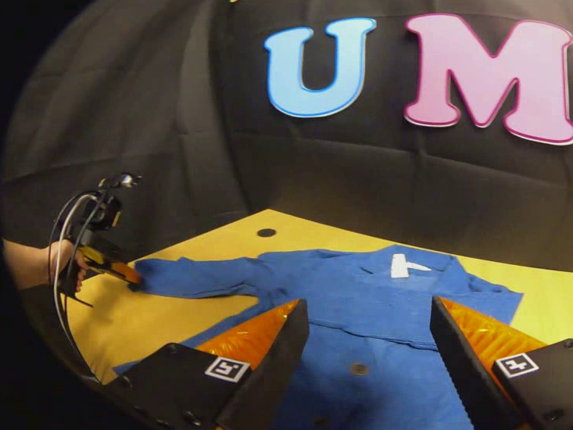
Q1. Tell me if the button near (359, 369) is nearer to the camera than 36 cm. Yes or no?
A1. yes

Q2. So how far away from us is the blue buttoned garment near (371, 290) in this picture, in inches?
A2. Somewhere near 16.1 in.

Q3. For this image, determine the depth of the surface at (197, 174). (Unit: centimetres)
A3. Roughly 91.2 cm from the viewpoint.

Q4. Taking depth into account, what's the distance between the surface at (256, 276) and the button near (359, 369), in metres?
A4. The distance is about 0.280 m.

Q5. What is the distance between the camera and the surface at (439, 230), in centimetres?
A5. About 49.4 cm.

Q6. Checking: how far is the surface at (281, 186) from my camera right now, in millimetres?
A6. The depth is 787 mm.

